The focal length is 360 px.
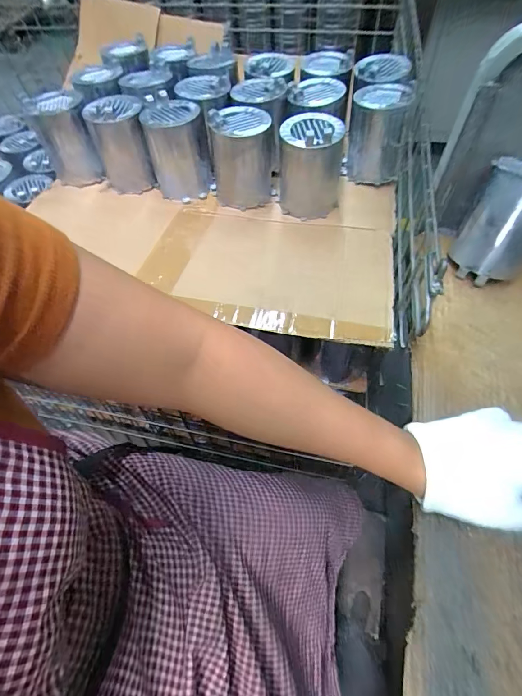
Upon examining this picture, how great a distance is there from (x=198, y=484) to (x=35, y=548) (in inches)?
11.17

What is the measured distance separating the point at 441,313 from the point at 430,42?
3.595 feet

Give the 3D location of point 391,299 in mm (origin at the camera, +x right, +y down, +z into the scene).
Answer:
(165, -61, 456)

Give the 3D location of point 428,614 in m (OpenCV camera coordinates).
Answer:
(0.131, 0.208, 0.281)

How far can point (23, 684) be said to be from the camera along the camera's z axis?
186 millimetres

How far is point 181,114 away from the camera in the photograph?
1.737ft

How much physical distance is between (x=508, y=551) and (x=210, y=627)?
0.292m

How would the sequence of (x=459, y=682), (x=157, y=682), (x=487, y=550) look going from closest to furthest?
(x=459, y=682) < (x=487, y=550) < (x=157, y=682)

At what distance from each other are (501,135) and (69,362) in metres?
0.493

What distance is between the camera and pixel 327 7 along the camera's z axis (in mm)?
971

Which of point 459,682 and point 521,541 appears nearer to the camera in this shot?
point 459,682

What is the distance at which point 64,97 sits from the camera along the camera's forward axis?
566mm

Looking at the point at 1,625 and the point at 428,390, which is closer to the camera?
the point at 1,625

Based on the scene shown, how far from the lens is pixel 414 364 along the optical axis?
39.5cm

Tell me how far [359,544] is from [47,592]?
2.879 ft

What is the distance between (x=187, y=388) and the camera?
0.265m

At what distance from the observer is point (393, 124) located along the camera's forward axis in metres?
0.517

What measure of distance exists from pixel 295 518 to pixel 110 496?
0.844ft

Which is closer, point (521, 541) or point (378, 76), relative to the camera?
point (521, 541)

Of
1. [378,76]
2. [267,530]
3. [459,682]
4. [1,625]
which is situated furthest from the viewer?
[378,76]

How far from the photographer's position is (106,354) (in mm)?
238

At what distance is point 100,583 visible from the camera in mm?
322

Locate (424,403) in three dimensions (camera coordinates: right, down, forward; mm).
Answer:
(170, 58, 374)
